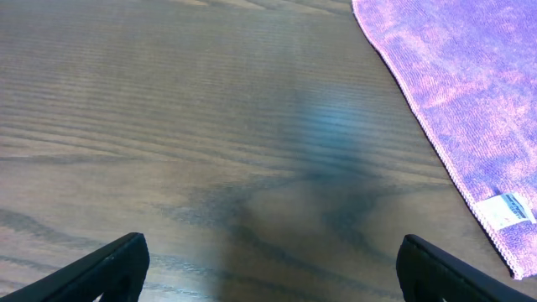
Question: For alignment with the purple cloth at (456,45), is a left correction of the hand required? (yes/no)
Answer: No.

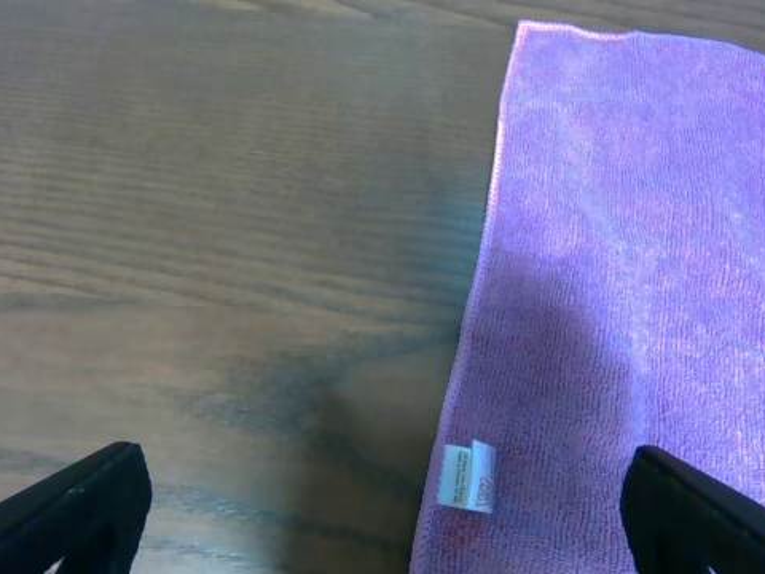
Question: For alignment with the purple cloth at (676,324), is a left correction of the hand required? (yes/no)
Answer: No.

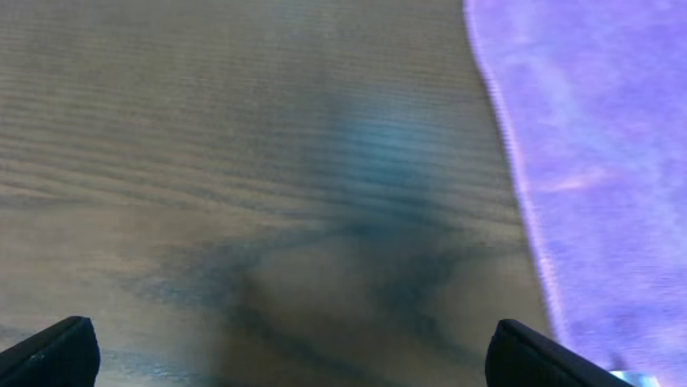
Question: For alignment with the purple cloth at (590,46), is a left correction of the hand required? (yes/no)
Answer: No.

